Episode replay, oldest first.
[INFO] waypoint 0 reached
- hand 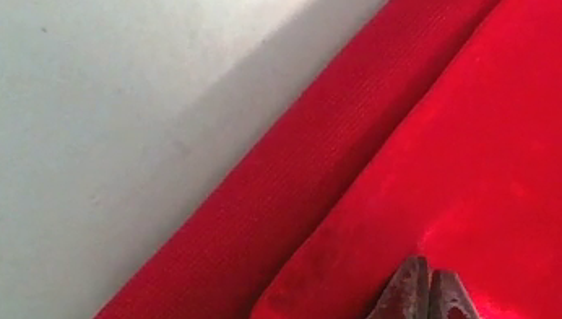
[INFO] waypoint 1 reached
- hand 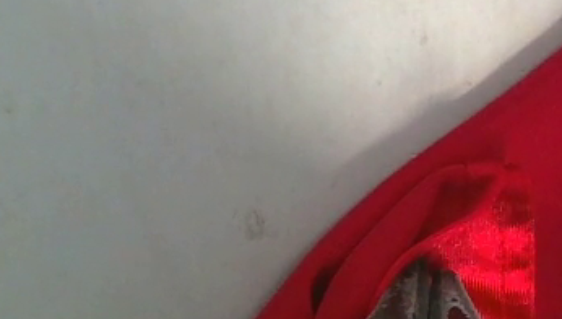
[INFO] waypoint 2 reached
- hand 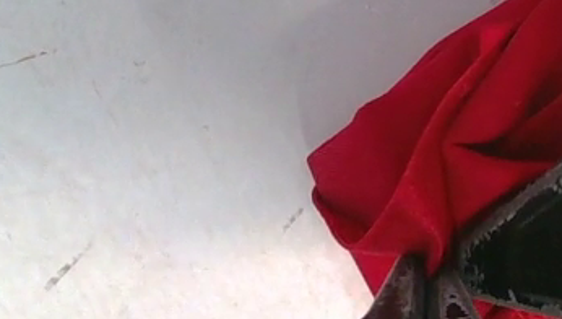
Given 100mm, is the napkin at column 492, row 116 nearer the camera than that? No.
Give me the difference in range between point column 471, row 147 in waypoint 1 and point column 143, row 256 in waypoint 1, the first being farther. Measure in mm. About 39mm further away.
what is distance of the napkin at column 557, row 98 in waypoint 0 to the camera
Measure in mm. Roughly 159mm.
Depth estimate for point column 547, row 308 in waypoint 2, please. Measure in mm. I'd estimate 124mm.
